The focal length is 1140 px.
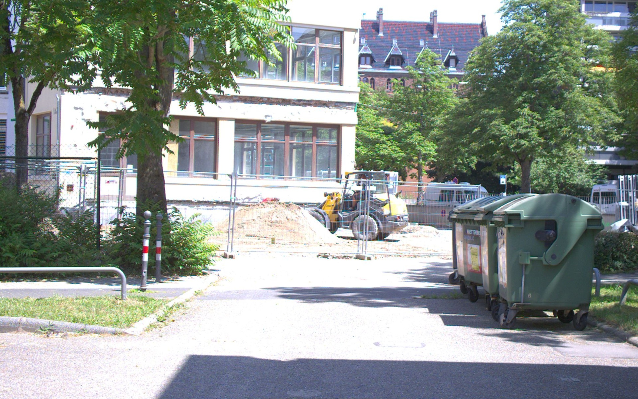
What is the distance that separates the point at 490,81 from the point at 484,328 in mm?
48047

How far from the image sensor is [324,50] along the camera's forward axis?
1951 inches

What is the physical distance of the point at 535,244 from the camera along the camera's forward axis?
1202cm

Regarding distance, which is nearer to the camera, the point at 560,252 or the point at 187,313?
the point at 560,252

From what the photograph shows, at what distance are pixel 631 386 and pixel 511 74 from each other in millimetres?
51661

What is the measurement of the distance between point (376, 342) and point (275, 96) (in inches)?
1493

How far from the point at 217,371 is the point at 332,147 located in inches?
1618

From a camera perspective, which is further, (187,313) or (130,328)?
(187,313)

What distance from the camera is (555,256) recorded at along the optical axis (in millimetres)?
11910

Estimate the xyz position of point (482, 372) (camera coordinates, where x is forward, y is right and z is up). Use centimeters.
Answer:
(918, 133, -141)

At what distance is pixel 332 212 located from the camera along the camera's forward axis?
40.9 m

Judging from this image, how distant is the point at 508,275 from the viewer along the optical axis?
40.7 feet

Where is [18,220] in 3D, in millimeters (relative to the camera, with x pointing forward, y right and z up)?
(17434, -4571, -382)

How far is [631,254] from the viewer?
74.6 ft

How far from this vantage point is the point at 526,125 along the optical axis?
58.2 metres

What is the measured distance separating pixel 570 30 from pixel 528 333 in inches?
1874

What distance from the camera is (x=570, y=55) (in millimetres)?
58154

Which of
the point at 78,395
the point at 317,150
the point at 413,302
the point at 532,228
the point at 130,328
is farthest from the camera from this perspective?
the point at 317,150

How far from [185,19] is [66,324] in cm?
876

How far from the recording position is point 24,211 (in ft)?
57.9

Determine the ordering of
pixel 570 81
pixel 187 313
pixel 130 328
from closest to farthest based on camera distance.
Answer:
pixel 130 328
pixel 187 313
pixel 570 81

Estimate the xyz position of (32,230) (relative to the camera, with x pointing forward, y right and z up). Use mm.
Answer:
(17699, -4420, -543)

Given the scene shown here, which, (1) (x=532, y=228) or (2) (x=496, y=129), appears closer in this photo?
(1) (x=532, y=228)
